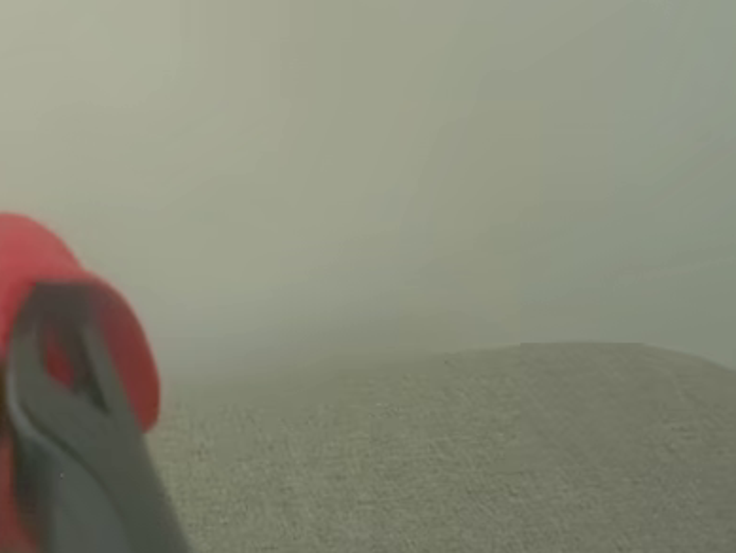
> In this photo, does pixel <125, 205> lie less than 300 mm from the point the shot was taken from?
Nope.
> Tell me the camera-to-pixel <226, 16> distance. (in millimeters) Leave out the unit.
477
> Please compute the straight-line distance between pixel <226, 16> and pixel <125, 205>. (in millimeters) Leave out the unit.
115
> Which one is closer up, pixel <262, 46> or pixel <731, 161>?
pixel <262, 46>
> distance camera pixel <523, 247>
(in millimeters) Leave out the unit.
596
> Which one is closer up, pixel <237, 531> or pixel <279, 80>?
pixel <237, 531>
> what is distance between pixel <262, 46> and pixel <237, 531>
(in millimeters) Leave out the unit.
260
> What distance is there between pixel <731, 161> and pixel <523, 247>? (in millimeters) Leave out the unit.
121
